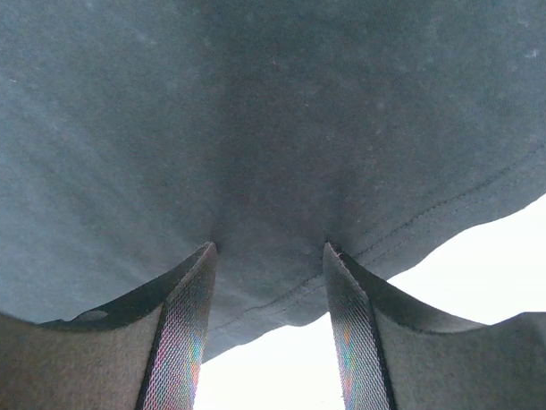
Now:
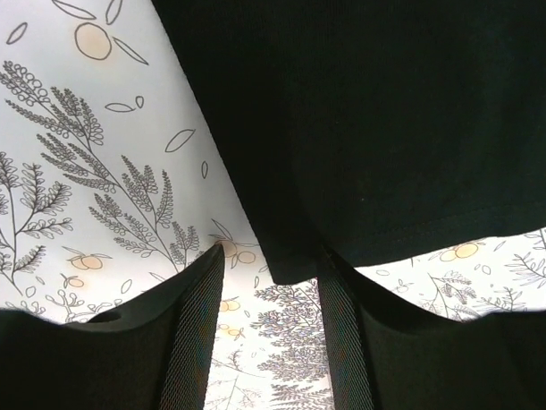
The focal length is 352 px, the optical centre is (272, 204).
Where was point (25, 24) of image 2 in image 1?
out of view
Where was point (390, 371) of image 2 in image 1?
on the gripper
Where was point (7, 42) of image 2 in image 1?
out of view
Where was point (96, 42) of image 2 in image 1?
out of view
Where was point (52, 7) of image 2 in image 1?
out of view
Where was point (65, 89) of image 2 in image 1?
out of view
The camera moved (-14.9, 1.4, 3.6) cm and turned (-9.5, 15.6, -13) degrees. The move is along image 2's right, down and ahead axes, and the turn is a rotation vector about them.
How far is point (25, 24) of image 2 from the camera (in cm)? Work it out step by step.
In image 1: out of view, so can't triangulate
Depth by eye ≈ 8.7 cm
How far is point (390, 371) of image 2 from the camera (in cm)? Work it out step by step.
In image 1: it moves with the camera, so can't triangulate
Depth by eye ≈ 5.7 cm
